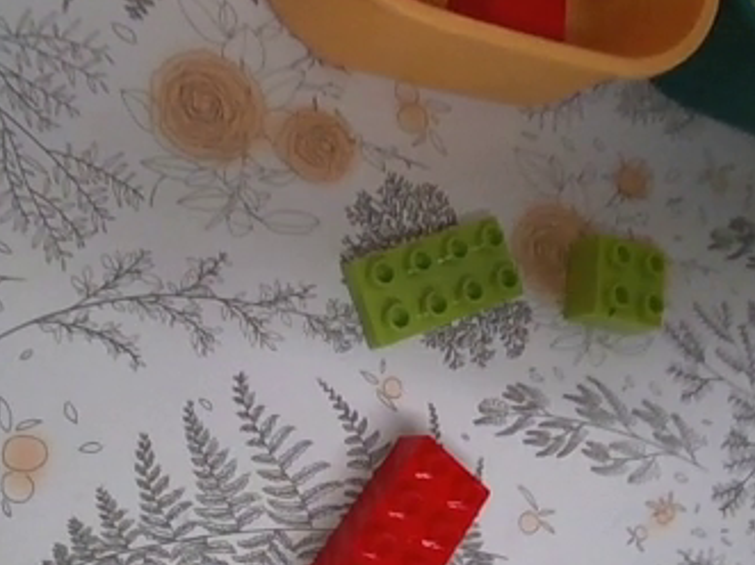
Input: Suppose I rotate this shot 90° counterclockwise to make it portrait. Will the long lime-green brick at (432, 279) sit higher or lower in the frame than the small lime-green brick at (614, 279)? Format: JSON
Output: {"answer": "lower"}
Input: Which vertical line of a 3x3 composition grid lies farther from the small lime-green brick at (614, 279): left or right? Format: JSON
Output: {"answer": "left"}
